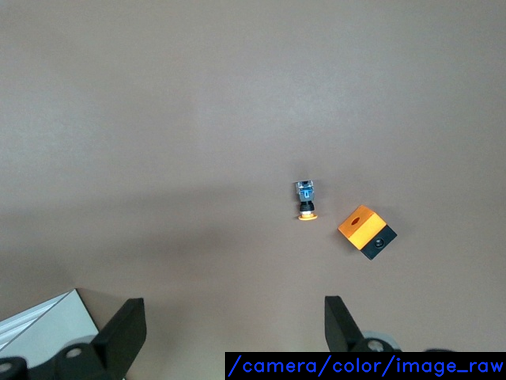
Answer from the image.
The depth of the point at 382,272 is 66.9 cm.
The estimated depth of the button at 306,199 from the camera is 60.5 cm.
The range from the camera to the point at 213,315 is 68.2 cm.
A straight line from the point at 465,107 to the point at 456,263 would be 33.1 cm long.
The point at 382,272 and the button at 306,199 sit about 24.8 cm from each other.
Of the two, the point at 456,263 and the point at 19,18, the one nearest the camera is the point at 19,18.
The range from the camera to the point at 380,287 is 67.6 cm.
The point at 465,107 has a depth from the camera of 60.8 cm.
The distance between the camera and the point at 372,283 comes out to 67.3 cm.
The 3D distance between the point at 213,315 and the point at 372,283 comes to 36.2 cm.
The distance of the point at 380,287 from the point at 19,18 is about 90.5 cm.
